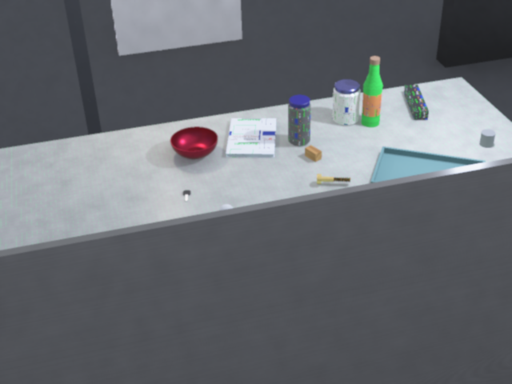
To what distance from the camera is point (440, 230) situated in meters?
1.68

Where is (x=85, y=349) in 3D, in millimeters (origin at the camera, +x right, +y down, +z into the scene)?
(-370, 340, 1601)

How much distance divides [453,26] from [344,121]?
2406 mm

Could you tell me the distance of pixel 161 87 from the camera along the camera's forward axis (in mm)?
4535

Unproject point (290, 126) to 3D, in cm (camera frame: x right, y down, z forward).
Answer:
(10.5, -20.4, 229.1)

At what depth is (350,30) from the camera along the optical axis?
16.921 ft

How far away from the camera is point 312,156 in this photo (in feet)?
7.37

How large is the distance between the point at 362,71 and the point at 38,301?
3475 millimetres

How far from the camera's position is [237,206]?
6.803ft

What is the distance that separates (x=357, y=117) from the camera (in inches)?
94.96

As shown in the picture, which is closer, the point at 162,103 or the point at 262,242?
the point at 262,242

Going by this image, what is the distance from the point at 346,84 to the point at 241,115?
371mm

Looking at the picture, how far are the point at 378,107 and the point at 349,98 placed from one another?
10.1 centimetres

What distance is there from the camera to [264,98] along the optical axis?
4.39 metres

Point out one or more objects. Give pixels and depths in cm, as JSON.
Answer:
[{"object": "jar", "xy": [299, 120], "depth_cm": 226.0}, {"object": "cylinder", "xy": [487, 138], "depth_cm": 226.6}]

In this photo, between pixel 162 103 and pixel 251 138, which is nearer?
pixel 251 138

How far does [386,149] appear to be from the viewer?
2.26 m

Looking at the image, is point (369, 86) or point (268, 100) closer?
point (369, 86)
